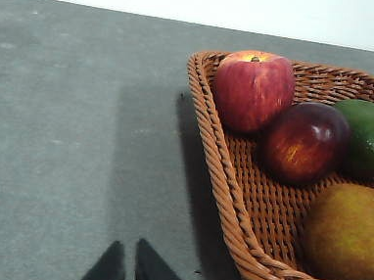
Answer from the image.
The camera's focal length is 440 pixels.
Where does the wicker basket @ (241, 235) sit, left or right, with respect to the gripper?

Right

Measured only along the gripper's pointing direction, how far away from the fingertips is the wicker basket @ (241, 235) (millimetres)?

Roughly 82 mm

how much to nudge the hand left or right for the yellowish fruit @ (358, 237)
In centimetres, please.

Right 13.0 cm

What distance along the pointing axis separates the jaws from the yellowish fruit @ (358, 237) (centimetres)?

Roughly 11.7 cm

